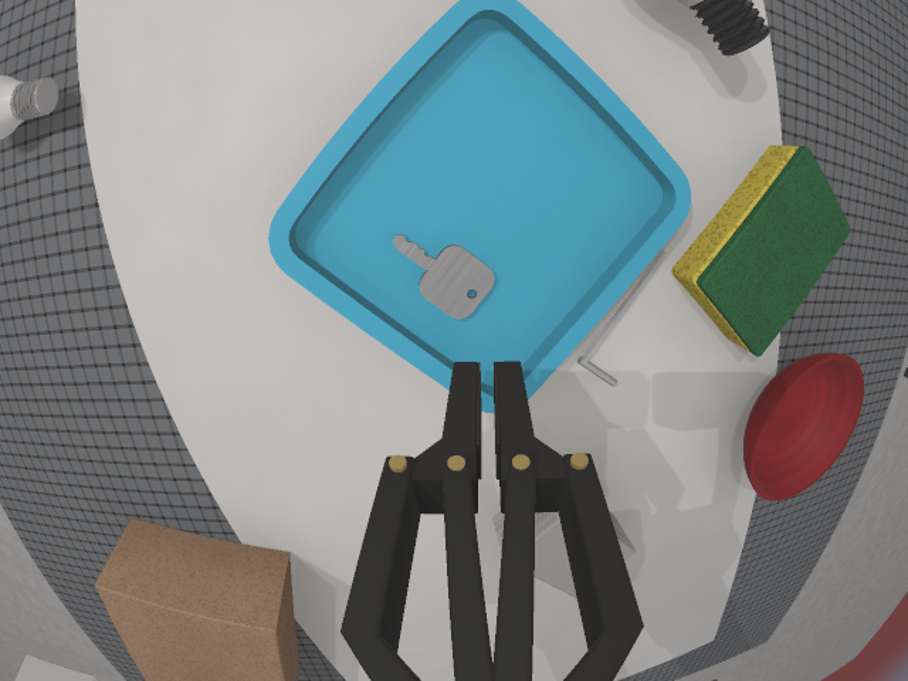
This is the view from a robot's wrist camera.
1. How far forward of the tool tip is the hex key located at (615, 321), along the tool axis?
Estimated 5.1 cm.
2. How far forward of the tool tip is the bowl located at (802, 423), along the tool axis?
Estimated 4.9 cm.
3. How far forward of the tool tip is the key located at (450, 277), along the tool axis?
Estimated 4.4 cm.
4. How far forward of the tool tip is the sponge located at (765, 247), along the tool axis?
Estimated 5.1 cm.
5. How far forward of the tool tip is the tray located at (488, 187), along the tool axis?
Estimated 6.1 cm.
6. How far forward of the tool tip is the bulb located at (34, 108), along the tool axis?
Estimated 3.3 cm.
